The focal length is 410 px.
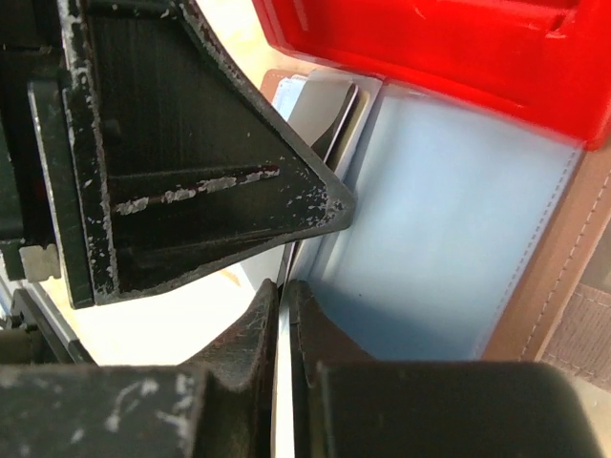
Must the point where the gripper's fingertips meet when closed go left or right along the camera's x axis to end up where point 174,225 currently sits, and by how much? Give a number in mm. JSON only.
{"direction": "left", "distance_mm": 28}

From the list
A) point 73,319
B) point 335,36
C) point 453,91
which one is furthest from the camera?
point 73,319

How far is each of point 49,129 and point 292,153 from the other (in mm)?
61

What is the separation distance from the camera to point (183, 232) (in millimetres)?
108

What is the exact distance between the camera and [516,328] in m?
0.111

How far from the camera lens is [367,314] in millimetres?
137

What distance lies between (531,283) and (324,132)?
0.278 ft

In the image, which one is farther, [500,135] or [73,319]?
[73,319]

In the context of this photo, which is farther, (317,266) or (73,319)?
(73,319)

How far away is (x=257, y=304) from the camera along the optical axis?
4.61 inches

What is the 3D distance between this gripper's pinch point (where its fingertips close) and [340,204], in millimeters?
37

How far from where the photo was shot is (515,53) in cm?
9.2

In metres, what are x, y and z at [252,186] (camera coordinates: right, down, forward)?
(-0.015, -0.012, 0.114)

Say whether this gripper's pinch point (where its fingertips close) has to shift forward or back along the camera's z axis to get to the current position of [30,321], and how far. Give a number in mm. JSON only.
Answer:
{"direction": "forward", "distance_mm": 248}

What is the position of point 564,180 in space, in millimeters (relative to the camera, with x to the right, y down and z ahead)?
(67, -12, 107)

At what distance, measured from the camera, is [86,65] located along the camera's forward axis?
7.0cm

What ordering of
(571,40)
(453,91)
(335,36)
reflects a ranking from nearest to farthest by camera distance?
1. (571,40)
2. (453,91)
3. (335,36)

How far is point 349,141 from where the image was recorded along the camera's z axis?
14.3cm

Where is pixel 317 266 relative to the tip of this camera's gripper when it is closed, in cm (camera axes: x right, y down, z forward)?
(1.0, -0.8, 0.3)

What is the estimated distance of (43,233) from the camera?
0.293 feet

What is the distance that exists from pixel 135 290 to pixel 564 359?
11.6cm

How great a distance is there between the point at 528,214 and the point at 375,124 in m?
0.056

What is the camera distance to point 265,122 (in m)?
0.106

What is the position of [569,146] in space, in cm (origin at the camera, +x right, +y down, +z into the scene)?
(6.8, -2.1, 10.6)

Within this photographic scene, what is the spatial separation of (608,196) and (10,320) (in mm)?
505

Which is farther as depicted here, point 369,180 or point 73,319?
point 73,319

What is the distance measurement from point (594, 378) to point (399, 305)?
0.054 meters
